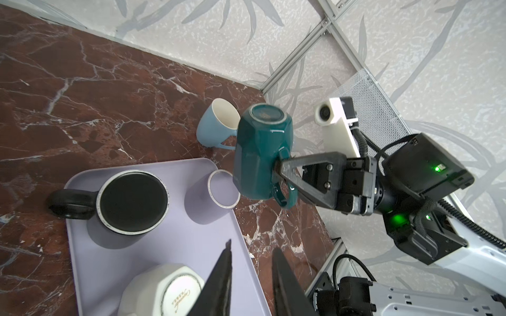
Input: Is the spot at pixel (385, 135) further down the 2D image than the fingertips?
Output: No.
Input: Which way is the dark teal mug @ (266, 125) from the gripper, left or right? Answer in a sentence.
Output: In this image, the dark teal mug @ (266, 125) sits on the gripper's right.
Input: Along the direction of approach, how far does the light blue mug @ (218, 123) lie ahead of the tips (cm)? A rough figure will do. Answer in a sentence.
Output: The along-axis distance from the fingertips to the light blue mug @ (218, 123) works out to 32 centimetres.
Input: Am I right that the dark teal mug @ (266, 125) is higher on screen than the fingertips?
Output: Yes.
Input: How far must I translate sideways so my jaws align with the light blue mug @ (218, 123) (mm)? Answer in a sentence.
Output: Laterally, the light blue mug @ (218, 123) lies away from the gripper tips by 73 millimetres to the left.
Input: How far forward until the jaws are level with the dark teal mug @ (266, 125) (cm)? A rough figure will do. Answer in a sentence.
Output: Along the gripper's pointing direction, the dark teal mug @ (266, 125) lies ahead of the fingertips by 13 centimetres.
